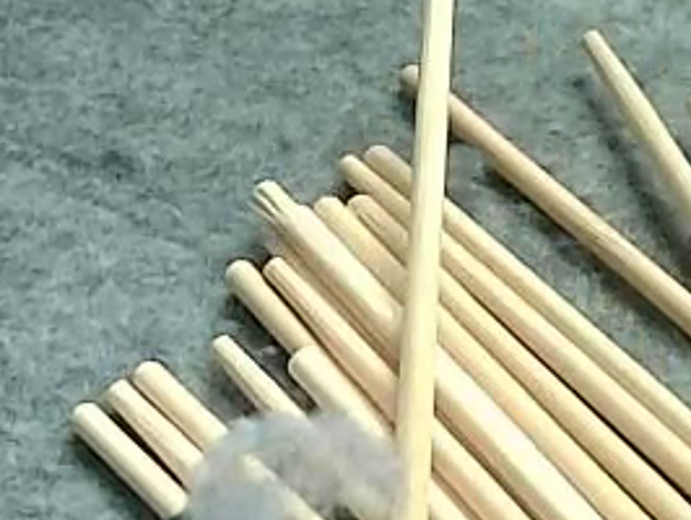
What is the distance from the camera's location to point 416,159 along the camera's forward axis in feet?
0.710

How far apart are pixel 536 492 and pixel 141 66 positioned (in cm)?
11.8

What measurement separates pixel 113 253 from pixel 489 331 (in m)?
0.069

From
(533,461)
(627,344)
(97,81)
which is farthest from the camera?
(97,81)

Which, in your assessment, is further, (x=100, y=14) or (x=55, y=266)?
(x=100, y=14)

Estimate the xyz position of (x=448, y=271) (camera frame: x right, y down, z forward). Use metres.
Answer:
(0.018, 0.002, 0.209)

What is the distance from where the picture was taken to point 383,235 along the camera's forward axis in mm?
212

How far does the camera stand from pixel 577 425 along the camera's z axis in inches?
7.61

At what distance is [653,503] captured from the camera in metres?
0.186

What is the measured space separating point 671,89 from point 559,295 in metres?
0.058

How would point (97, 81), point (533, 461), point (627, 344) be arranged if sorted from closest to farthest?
1. point (533, 461)
2. point (627, 344)
3. point (97, 81)

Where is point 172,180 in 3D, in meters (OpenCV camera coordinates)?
(-0.033, -0.015, 0.223)

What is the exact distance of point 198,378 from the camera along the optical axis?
200mm

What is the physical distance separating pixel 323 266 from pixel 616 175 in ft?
0.207

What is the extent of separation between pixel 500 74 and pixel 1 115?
100 mm

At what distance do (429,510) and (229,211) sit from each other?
7.1 centimetres

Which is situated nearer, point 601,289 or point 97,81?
point 601,289

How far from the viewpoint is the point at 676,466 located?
19.0 cm

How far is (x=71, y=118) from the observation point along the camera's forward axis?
23.1cm

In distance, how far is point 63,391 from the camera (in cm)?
19.6

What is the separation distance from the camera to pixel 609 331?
209 millimetres

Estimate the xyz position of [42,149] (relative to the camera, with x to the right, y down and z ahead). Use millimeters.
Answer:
(-58, -21, 226)

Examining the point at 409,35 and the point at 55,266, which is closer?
the point at 55,266
